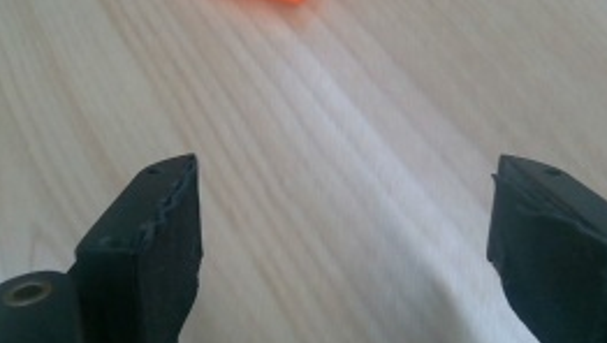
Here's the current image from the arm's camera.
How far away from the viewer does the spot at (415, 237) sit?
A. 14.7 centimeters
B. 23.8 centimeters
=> A
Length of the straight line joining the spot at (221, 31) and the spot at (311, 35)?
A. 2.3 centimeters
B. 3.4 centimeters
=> B
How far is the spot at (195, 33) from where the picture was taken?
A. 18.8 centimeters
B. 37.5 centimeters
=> A
